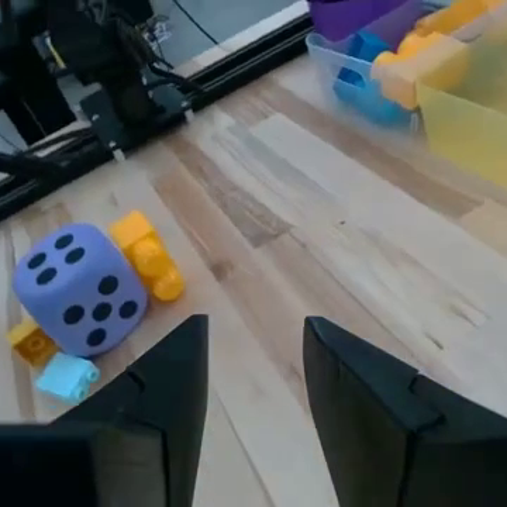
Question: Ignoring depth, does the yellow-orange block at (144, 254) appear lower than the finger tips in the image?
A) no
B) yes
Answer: A) no

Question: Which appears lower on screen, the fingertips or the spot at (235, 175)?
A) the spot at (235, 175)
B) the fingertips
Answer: B) the fingertips

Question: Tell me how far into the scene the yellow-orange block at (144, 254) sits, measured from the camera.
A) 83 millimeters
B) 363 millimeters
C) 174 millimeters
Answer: B) 363 millimeters

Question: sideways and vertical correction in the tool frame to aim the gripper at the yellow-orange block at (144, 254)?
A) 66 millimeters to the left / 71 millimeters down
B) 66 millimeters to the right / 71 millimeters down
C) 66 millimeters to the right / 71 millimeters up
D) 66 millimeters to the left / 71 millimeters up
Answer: A) 66 millimeters to the left / 71 millimeters down

